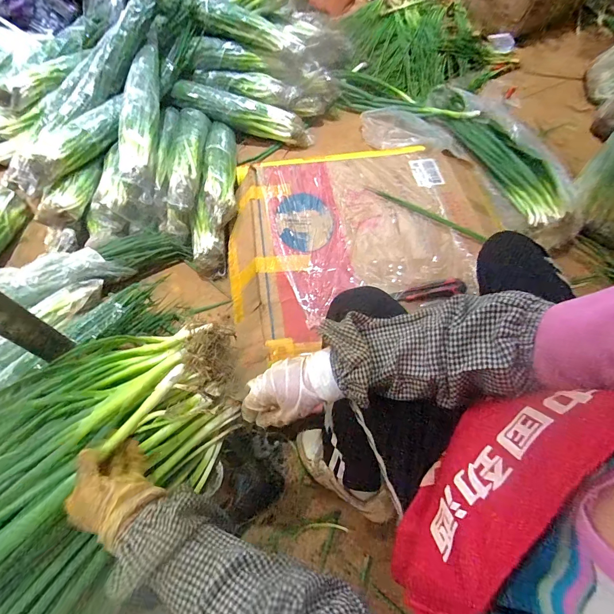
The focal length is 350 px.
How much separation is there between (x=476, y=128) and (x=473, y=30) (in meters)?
0.553

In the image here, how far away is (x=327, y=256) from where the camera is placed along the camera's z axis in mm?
851

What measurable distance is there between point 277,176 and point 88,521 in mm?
876

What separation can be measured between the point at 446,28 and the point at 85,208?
4.997 ft

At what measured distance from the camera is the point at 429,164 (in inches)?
39.38

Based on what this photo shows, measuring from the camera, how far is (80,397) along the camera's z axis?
20.06 inches

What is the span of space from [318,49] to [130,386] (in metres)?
1.412

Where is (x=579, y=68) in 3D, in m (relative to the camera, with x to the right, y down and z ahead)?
(1.119, -0.981, 1.431)

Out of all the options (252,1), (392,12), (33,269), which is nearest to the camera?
(33,269)

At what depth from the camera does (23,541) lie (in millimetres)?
443

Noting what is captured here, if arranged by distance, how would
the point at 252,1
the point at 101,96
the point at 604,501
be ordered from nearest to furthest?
the point at 604,501
the point at 101,96
the point at 252,1

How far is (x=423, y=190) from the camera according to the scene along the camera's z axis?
954 mm

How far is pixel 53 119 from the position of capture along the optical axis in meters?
1.085

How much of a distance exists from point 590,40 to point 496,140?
90.4 centimetres

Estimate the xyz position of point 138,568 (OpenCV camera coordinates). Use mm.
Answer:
(-143, 222, 295)

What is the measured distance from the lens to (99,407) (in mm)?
484

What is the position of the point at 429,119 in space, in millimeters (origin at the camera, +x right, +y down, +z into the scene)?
(454, -694, 1289)

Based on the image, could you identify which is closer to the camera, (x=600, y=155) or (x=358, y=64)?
(x=600, y=155)

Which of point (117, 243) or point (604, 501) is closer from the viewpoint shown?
point (604, 501)

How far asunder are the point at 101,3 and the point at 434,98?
145.3 cm

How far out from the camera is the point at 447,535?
0.257 m

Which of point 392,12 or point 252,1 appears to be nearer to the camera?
point 252,1

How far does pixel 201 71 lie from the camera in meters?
1.216
